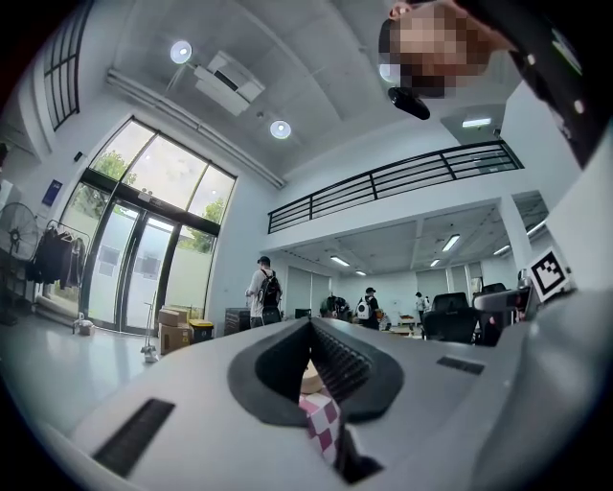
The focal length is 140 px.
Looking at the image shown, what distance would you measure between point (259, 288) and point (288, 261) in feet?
9.460

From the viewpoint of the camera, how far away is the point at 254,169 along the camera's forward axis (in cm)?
392.5

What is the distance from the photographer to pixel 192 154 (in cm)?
289.6

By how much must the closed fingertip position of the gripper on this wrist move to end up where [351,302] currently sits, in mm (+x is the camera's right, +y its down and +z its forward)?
(2249, 2804, 6782)

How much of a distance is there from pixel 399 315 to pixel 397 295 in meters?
0.923

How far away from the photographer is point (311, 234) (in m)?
3.058

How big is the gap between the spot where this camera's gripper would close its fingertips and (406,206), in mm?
2649

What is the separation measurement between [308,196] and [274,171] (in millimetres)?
2051

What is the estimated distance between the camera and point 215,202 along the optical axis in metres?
3.400

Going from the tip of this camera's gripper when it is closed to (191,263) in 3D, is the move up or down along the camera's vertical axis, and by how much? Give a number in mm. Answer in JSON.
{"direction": "down", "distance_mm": 324}

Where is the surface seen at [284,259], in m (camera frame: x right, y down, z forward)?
(-0.718, 0.440, 4.776)

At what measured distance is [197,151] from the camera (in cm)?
293.4

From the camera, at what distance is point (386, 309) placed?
5898mm

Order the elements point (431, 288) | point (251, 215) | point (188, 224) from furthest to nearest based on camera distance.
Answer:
1. point (431, 288)
2. point (251, 215)
3. point (188, 224)

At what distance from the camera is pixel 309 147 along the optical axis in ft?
13.462

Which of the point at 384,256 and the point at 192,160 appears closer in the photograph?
the point at 192,160

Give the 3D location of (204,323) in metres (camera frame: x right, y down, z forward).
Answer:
(-1.835, 1.396, 2.107)

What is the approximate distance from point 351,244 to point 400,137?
2.924 meters

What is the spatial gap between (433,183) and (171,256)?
5.317 m

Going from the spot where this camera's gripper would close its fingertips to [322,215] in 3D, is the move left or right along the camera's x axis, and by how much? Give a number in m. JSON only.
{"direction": "right", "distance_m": 0.360}

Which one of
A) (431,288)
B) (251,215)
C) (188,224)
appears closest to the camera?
(188,224)

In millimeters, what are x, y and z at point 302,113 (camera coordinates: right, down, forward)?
(-121, -3747, 3239)

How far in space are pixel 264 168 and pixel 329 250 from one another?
10.517 ft

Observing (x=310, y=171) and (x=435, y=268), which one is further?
(x=435, y=268)

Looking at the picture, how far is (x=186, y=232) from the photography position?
2717mm

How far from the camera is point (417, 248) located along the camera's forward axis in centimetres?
336.3
